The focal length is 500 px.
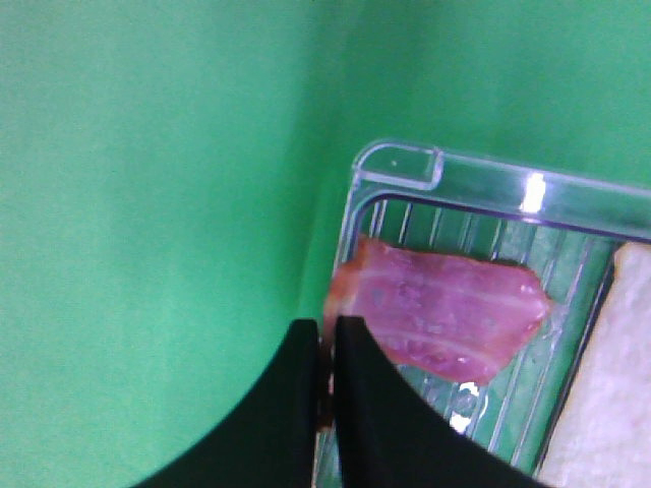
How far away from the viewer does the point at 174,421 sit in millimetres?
192

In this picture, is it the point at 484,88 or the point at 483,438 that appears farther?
the point at 483,438

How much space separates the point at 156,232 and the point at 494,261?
0.120 meters

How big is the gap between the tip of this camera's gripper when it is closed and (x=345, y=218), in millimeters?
65

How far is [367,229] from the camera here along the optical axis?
0.579 ft

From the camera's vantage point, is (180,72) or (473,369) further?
(473,369)

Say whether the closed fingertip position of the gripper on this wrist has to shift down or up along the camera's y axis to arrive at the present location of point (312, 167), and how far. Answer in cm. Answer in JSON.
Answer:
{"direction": "up", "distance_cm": 5.1}

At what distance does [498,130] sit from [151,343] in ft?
0.474

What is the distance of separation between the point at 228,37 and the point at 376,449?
13.4 centimetres

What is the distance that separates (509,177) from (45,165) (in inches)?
6.15

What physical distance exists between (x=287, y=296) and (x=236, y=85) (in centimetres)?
7.6

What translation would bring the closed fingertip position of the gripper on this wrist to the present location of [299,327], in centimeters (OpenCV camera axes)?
(-0.5, -0.8, -1.1)

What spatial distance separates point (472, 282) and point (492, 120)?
5.7 cm

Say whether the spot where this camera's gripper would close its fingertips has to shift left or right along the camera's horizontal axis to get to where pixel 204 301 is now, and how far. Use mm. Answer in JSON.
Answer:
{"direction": "left", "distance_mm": 43}

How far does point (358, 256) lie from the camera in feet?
0.573

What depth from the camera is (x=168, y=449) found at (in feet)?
0.638

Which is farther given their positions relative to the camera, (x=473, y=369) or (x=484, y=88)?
(x=473, y=369)

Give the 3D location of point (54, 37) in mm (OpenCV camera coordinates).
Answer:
(-83, -57, 157)

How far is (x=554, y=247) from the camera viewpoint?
184mm

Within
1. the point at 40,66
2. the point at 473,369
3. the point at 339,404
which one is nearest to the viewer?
the point at 339,404

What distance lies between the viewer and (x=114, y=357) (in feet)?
0.602

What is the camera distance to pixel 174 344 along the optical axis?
18.4cm

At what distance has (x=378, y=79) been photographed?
167 mm

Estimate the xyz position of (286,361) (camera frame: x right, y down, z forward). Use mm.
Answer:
(-7, 26, 95)

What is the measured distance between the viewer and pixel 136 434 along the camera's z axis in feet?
0.629

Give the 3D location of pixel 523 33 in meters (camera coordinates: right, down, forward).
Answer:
(0.066, -0.062, 0.167)

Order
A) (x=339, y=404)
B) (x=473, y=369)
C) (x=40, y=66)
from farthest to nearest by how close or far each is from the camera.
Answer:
(x=473, y=369) → (x=40, y=66) → (x=339, y=404)
